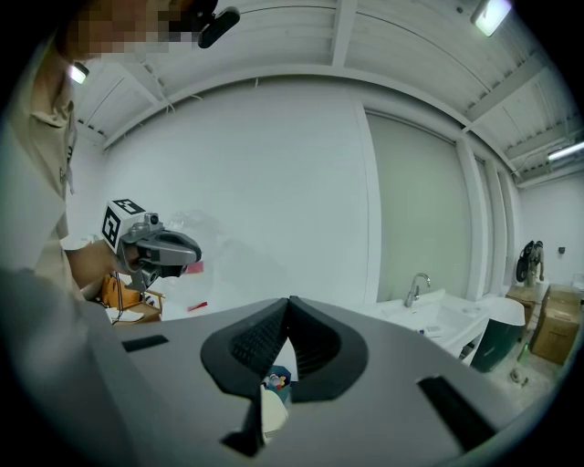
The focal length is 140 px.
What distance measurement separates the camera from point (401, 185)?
3.329 feet

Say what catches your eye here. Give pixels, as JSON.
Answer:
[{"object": "teal bin", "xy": [276, 376]}, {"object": "cream bin", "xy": [269, 407]}]

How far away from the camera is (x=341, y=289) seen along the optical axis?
2.691 ft

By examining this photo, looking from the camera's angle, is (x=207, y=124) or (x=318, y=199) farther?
(x=207, y=124)

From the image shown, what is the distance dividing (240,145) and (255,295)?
3.562 feet

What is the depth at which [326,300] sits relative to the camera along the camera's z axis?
0.818m

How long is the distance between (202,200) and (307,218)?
770mm

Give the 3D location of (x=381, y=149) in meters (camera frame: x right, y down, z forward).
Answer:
(0.836, -0.769, 1.047)

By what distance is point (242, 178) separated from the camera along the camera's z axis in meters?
0.892

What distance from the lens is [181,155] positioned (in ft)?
3.068

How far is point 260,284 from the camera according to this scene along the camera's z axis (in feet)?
2.752

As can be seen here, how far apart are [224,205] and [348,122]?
3.802 feet

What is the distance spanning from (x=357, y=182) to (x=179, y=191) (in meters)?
1.352

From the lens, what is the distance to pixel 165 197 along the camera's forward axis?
0.910 m

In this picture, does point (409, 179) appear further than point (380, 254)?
Yes

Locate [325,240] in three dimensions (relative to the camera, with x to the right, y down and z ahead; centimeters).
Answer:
(20.5, 5.6, 84.6)

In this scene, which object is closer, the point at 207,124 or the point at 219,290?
the point at 219,290

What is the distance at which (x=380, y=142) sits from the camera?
41.54 inches
